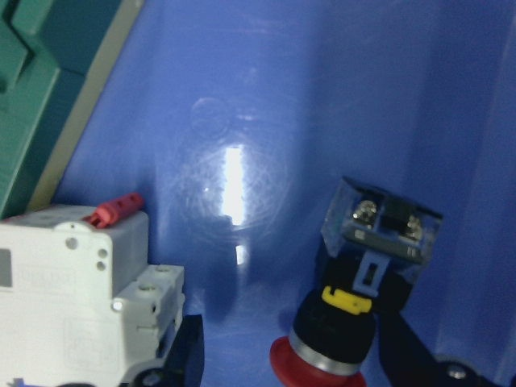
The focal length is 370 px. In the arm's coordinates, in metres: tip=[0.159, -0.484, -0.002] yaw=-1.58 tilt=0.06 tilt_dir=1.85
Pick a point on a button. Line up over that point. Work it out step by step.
Button: pixel (363, 275)
Spot straight below the gripper: (289, 328)
Error right in the picture ~ 0.023 m
Error up in the picture ~ 0.037 m
Picture right, in the arm's axes = (cos(yaw), sin(yaw)) = (cos(-1.58), sin(-1.58)) = (-0.009, -1.000)
Picture up, in the arm's axes = (-sin(yaw), cos(yaw)) = (1.000, -0.009)
Move = error right * picture right + error up * picture up = 0.023 * (-0.009, -1.000) + 0.037 * (1.000, -0.009) = (0.037, -0.023) m
Goal = tip + move = (0.159, -0.484) + (0.037, -0.023) = (0.196, -0.507) m
Distance to move = sqrt(0.037**2 + (-0.023)**2) = 0.044 m
Lined up before the move (within 0.02 m)? 0.044 >= 0.02, so no
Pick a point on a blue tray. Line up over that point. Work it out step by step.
Blue tray: pixel (243, 121)
Spot straight below the gripper: (289, 328)
Error right in the picture ~ -0.018 m
Error up in the picture ~ 0.088 m
Picture right, in the arm's axes = (cos(yaw), sin(yaw)) = (cos(-1.58), sin(-1.58)) = (-0.009, -1.000)
Picture up, in the arm's axes = (-sin(yaw), cos(yaw)) = (1.000, -0.009)
Move = error right * picture right + error up * picture up = -0.018 * (-0.009, -1.000) + 0.088 * (1.000, -0.009) = (0.088, 0.017) m
Goal = tip + move = (0.159, -0.484) + (0.088, 0.017) = (0.247, -0.467) m
Distance to move = sqrt(0.088**2 + 0.017**2) = 0.090 m
Lined up before the move (within 0.02 m)? 0.090 >= 0.02, so no
